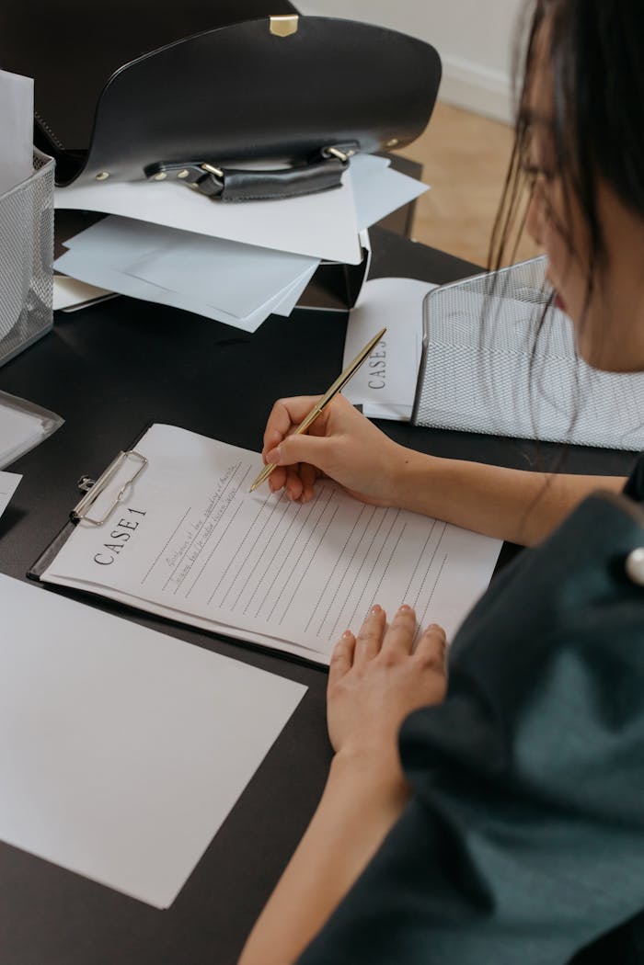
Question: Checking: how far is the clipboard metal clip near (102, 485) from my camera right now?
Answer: It's 40.1 in away.

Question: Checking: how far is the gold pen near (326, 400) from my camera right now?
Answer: It's 41.8 in away.

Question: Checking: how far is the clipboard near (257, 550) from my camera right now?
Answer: It's 38.9 in away.

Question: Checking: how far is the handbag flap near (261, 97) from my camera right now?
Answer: It's 46.7 in away.

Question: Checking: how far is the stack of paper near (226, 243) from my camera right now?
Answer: It's 47.6 in away.

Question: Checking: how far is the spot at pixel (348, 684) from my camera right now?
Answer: It's 35.5 in away.

